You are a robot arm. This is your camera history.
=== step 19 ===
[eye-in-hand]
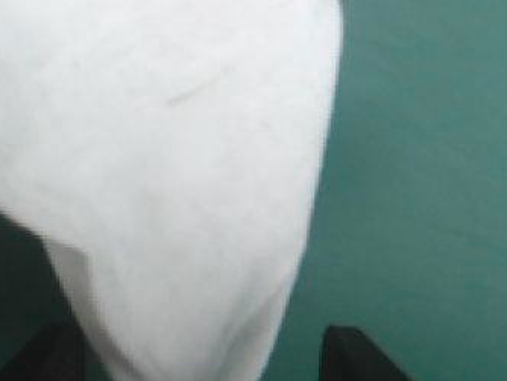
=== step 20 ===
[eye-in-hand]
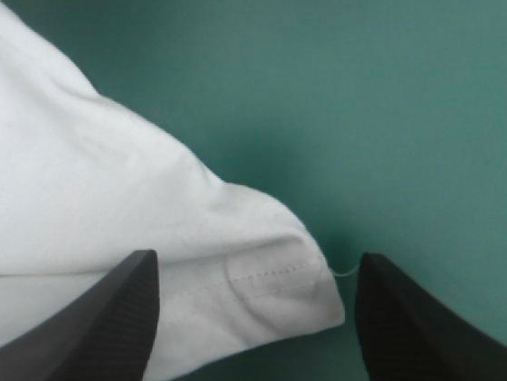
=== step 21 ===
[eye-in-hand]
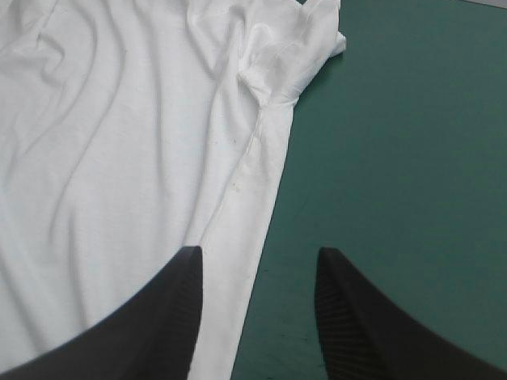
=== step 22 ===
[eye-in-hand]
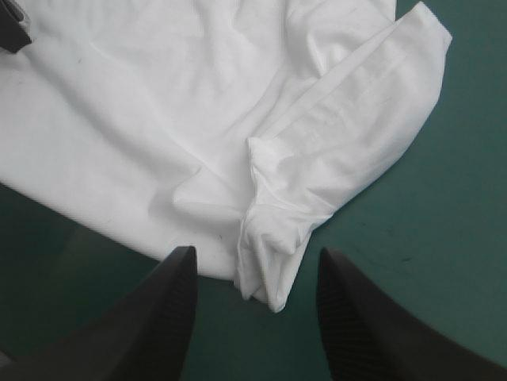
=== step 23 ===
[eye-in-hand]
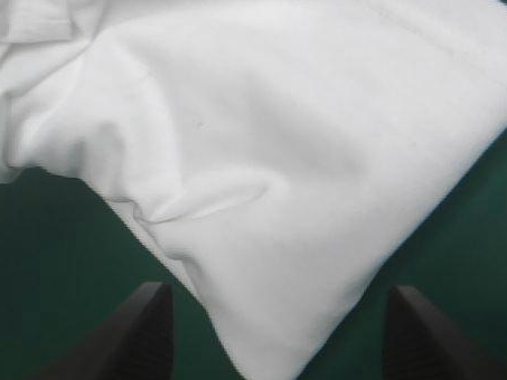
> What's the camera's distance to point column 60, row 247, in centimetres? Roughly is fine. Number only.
32
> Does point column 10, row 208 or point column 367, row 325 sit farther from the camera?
point column 10, row 208
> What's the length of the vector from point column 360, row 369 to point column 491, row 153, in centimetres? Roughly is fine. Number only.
9
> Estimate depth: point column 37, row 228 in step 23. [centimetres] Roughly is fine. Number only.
33
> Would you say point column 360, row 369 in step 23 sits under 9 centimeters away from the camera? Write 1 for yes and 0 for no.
0
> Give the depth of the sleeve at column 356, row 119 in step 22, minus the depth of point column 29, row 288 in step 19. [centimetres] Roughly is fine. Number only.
18
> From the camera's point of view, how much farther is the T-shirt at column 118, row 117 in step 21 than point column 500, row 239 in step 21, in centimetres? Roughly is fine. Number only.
9
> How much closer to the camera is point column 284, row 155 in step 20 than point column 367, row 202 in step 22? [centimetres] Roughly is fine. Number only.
17
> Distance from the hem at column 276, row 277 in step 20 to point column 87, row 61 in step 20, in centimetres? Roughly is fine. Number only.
9
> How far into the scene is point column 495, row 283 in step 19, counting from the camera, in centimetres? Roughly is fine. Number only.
16
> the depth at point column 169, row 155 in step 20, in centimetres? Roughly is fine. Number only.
14
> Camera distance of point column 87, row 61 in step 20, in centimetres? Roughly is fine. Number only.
14
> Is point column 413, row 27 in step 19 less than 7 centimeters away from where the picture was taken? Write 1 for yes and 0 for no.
0
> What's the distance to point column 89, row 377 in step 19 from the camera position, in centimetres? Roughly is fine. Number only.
15
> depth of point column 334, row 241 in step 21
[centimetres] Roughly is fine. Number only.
40
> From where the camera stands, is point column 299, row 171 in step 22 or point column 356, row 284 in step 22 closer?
point column 356, row 284 in step 22
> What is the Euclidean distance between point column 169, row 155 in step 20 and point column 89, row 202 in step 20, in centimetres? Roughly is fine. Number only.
3
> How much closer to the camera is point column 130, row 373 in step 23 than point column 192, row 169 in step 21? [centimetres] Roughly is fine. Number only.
35
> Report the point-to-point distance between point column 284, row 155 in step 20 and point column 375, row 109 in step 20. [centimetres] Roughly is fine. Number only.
3
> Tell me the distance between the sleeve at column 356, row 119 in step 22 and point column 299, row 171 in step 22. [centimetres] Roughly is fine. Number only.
7
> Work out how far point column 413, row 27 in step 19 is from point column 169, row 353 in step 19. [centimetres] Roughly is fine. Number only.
8
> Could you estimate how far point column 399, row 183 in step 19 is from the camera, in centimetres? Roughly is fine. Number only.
15
